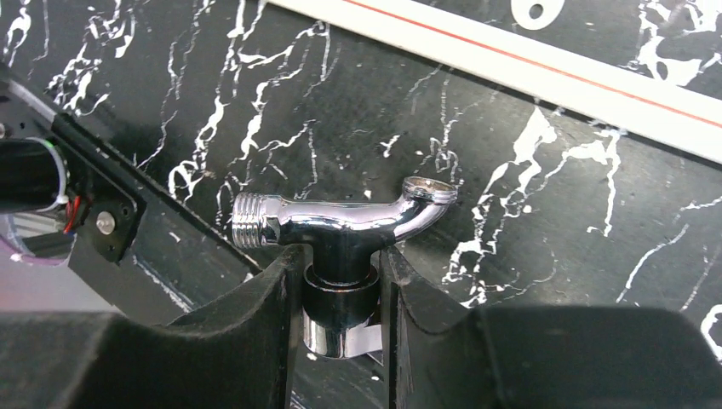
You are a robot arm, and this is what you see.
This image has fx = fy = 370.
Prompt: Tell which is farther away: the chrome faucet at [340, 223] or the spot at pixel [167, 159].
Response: The spot at pixel [167, 159].

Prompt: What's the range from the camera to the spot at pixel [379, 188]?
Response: 9.5 in.

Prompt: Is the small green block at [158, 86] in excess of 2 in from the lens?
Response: I can't answer that: there isn't a small green block in the photo.

